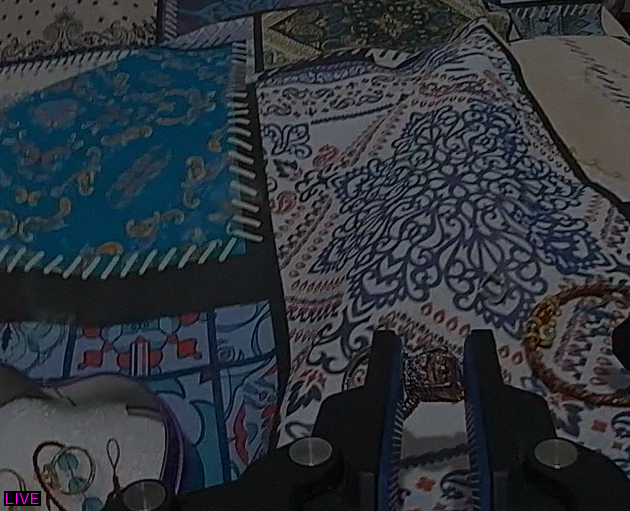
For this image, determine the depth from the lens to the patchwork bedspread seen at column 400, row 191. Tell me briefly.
Depth: 9.1in.
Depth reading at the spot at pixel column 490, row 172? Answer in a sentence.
Its depth is about 8.8in.
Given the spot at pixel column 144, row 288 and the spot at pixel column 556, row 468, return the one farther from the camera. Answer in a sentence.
The spot at pixel column 144, row 288 is more distant.
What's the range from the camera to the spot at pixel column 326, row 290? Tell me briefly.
About 8.6in from the camera.
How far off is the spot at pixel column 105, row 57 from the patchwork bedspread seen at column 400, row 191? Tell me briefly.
roughly 15.5in
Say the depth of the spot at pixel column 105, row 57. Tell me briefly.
Looks like 19.2in.
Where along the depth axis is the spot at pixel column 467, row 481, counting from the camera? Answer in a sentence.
I'd estimate 5.6in.
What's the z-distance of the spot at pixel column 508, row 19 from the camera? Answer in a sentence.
It's about 17.2in away.
